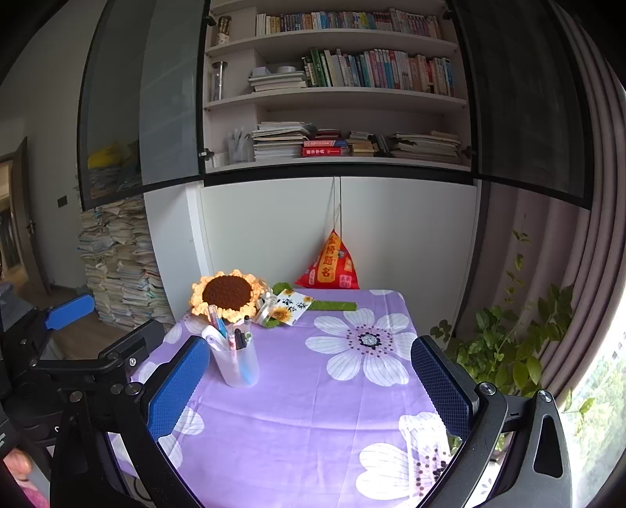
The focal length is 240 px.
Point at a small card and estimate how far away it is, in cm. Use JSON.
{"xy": [292, 304], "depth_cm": 58.4}
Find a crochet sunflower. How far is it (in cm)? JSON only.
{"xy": [235, 292], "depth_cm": 57.2}
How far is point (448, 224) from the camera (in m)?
0.78
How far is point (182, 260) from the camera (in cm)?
87.8
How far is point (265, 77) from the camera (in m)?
0.66
